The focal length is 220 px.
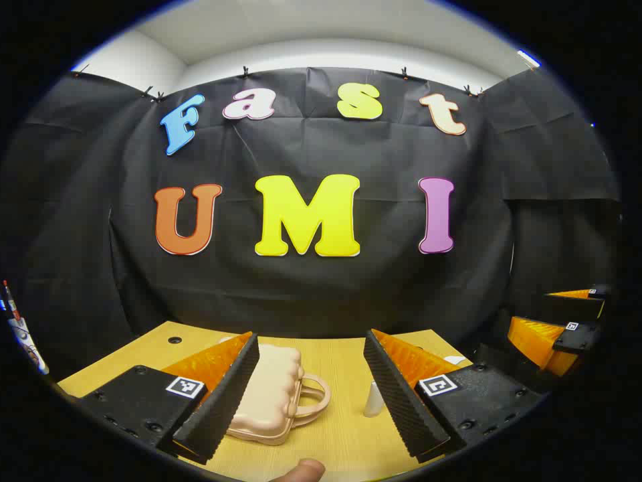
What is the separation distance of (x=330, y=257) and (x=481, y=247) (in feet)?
1.773

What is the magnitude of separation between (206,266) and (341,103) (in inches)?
27.77

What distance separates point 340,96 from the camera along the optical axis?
52.4 cm

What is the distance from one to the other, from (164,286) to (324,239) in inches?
22.74

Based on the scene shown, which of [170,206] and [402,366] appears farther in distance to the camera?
[170,206]

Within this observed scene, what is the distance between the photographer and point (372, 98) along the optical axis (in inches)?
20.82

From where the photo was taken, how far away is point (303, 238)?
562 millimetres

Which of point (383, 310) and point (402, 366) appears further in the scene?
point (383, 310)

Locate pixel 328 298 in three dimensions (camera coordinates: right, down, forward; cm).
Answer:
(2.2, 18.3, 57.7)

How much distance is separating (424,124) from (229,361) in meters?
0.798

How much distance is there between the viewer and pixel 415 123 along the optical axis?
0.546 meters

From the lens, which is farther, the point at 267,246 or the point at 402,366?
the point at 267,246

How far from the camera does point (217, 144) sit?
0.534 meters

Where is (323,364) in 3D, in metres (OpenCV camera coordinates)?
(0.008, 0.349, 0.447)

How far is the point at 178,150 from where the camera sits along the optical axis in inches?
20.79

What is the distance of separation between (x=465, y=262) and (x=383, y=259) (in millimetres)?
305

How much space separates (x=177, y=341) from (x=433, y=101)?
1276mm

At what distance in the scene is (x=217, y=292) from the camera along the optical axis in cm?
57.4

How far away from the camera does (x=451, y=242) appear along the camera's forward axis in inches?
22.31

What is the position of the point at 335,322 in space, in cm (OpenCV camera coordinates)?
(4.3, 27.1, 58.0)

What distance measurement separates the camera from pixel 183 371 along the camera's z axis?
68 millimetres
